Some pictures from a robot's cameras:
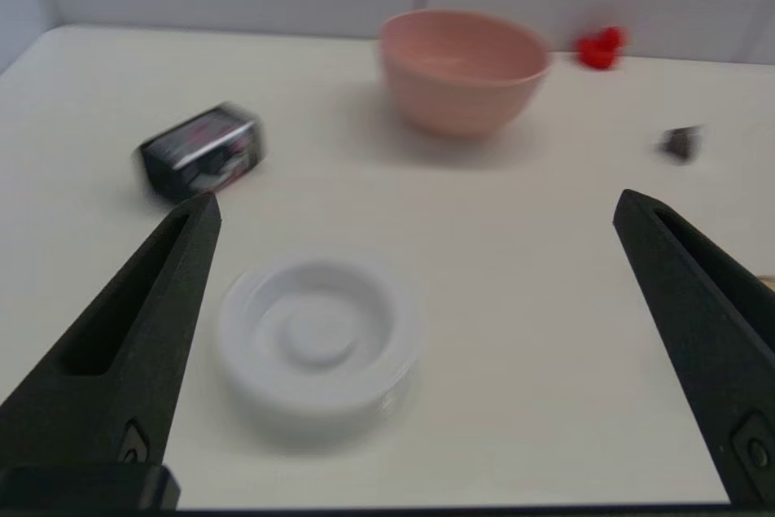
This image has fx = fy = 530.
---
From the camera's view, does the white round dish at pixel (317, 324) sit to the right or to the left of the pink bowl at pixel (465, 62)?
left

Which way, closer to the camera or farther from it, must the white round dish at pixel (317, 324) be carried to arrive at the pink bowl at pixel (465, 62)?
farther

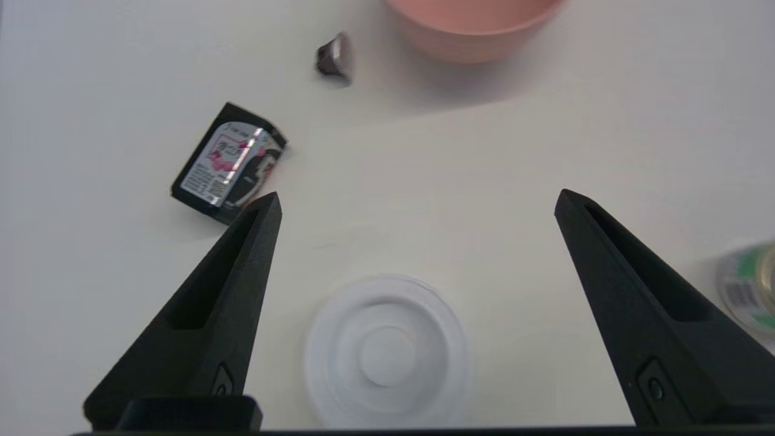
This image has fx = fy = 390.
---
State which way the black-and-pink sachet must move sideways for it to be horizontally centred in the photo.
right

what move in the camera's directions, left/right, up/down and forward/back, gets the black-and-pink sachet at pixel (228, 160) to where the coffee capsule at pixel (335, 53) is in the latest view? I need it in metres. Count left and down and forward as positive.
-0.069, -0.091, 0.037

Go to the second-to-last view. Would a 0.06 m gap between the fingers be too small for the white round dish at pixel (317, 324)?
Yes

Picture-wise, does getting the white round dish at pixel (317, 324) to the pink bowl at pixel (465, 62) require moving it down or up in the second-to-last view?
up

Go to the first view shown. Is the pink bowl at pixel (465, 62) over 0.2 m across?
No

